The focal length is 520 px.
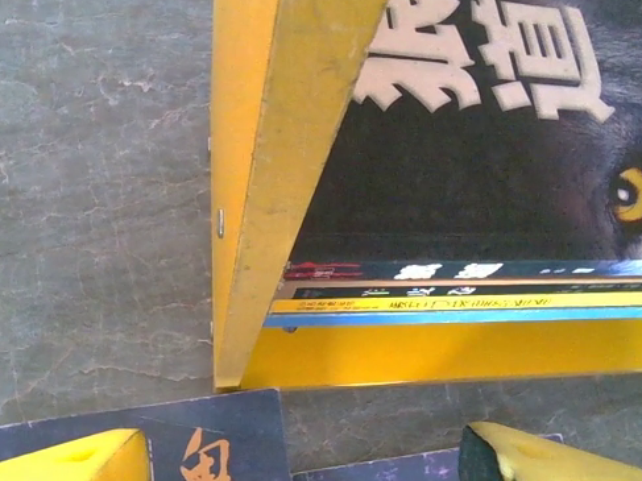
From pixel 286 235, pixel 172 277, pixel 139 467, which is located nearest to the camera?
pixel 139 467

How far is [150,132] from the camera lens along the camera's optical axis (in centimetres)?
34.8

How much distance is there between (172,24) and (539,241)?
34.2 centimetres

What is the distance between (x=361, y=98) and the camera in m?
0.153

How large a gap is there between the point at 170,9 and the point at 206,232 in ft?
0.630

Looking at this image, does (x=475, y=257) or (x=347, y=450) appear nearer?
(x=475, y=257)

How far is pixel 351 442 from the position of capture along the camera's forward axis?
0.289m

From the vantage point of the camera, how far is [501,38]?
0.174m

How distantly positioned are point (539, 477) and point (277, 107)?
6.5cm

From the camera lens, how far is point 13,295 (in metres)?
0.282

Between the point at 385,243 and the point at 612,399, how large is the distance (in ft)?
0.917

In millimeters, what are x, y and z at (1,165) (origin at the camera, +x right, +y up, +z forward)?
(-199, 47, 314)

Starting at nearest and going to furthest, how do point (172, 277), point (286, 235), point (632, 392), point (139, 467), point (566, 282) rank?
1. point (139, 467)
2. point (286, 235)
3. point (566, 282)
4. point (172, 277)
5. point (632, 392)

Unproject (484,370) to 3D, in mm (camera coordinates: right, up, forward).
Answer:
(99, -79, 315)

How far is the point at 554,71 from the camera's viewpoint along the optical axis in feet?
0.572

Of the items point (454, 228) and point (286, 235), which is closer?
point (286, 235)

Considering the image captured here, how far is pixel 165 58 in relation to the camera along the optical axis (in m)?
0.377

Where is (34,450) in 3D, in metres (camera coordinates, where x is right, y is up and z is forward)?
(-0.138, -0.101, 0.239)

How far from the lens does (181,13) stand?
0.399 meters

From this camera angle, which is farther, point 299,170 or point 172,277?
point 172,277

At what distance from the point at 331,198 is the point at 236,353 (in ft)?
0.291

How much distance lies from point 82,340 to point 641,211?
10.52 inches

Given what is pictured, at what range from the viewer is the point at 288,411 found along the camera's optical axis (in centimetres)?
28.9
